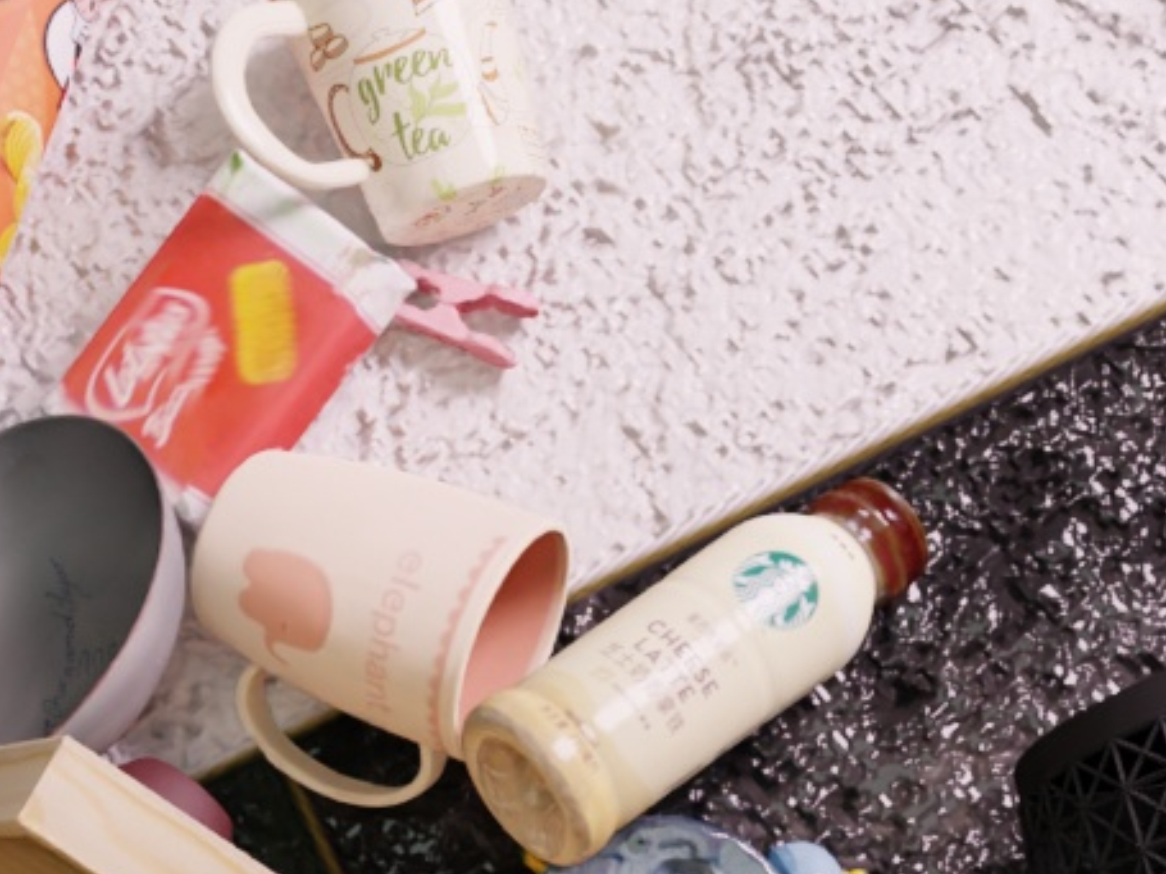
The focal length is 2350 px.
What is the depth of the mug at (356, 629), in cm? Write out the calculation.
Edges: (189, 596), (566, 596)
Real span ≈ 12.2 cm
Span in pixels = 566 − 189 = 377 px
Depth = focal length × real span / span in pixels = 2350 × 12.2 / 377 = 76.0 cm
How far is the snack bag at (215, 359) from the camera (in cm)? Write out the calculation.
Edges: (393, 260), (188, 520)
Real span ≈ 11.1 cm
Span in pixels = √((393 − 188)² + (520 − 260)²) = 331 px
Depth = focal length × real span / span in pixels = 2350 × 11.1 / 331 = 78.8 cm
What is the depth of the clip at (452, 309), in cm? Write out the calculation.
Edges: (403, 263), (535, 317)
Real span ≈ 4.8 cm
Span in pixels = √((535 − 403)² + (317 − 263)²) = 143 px
Depth = focal length × real span / span in pixels = 2350 × 4.8 / 143 = 78.9 cm
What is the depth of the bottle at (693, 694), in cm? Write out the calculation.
Edges: (493, 815), (909, 503)
Real span ≈ 16.1 cm
Span in pixels = √((909 − 493)² + (815 − 503)²) = 520 px
Depth = focal length × real span / span in pixels = 2350 × 16.1 / 520 = 72.8 cm
